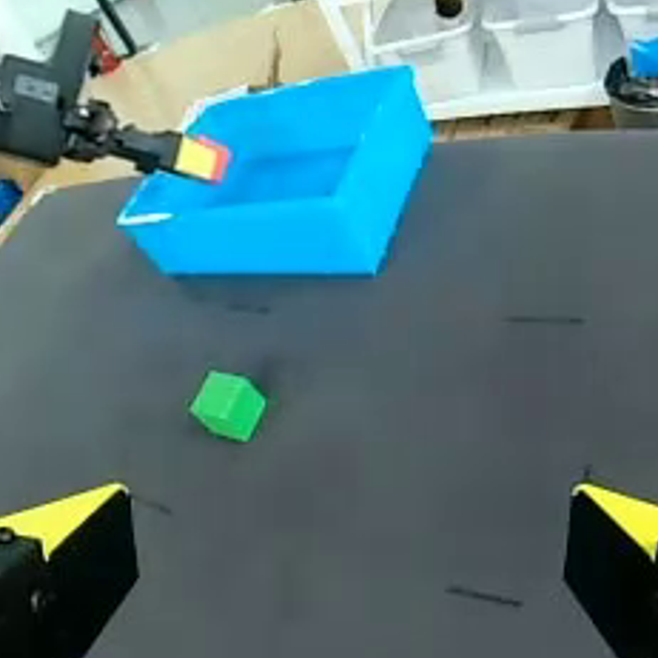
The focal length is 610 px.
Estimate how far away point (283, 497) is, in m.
0.326
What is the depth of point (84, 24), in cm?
35.0
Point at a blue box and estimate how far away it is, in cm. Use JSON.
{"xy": [283, 180], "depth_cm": 54.6}
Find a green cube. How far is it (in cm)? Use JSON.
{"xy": [232, 405], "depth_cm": 34.9}
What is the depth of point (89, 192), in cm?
72.7
